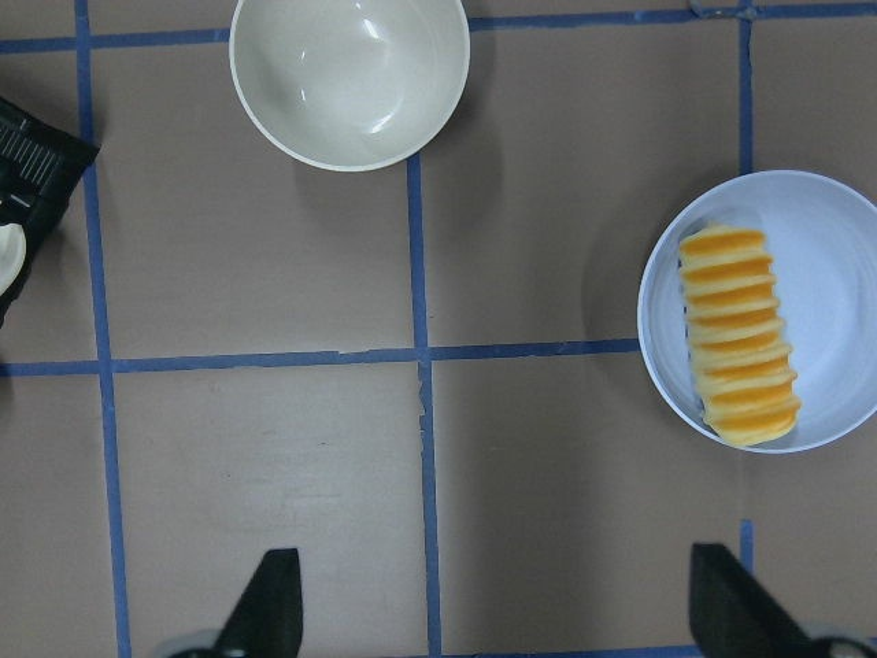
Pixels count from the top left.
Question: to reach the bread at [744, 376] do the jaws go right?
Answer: yes

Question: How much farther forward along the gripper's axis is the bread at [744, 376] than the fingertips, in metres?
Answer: 0.268 metres forward.

